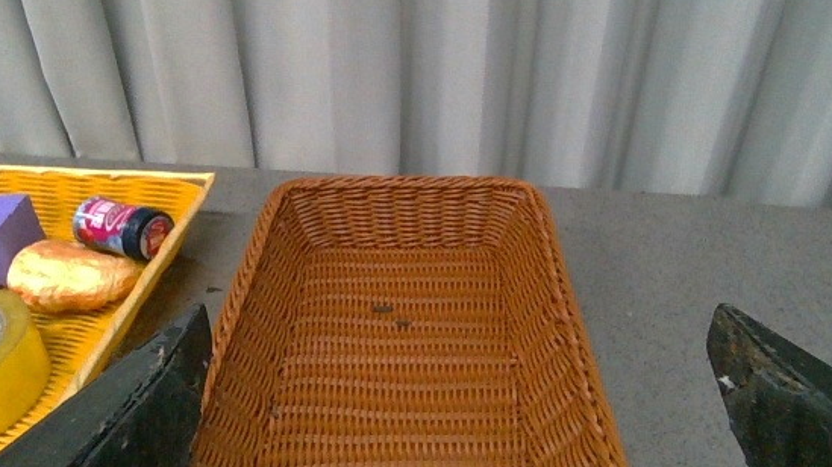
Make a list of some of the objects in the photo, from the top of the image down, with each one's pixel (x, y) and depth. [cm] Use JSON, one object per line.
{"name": "dark red can", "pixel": [100, 223], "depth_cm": 53.7}
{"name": "bread roll", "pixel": [52, 276], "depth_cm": 47.2}

